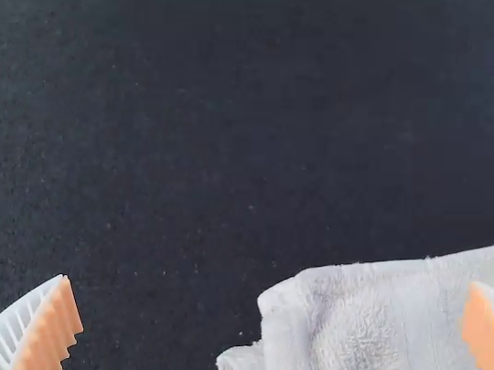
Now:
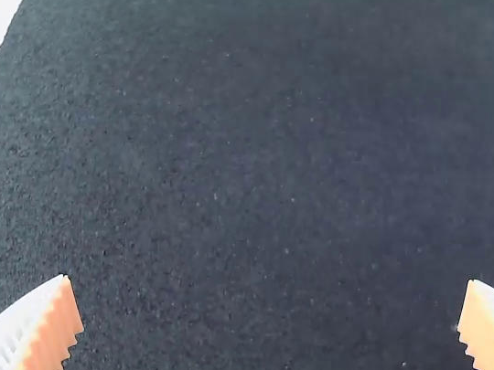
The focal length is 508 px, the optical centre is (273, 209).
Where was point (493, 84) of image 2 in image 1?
[348, 16]
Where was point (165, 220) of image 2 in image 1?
out of view
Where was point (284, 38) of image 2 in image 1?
[115, 5]
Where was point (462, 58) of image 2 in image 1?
out of view
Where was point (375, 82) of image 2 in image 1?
[207, 33]
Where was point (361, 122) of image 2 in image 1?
[188, 78]
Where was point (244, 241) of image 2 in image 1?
[68, 220]
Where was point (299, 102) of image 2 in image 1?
[125, 68]
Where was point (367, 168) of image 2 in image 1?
[192, 126]
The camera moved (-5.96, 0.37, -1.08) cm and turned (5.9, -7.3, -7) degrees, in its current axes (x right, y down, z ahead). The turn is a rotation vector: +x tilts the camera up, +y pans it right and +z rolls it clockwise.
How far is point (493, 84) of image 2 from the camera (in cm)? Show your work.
In image 1: (348, 16)
Lens distortion: too large to triangulate
Estimated depth ≈ 34.2 cm
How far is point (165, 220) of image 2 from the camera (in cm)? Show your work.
In image 1: out of view, so can't triangulate
Estimated depth ≈ 25.9 cm
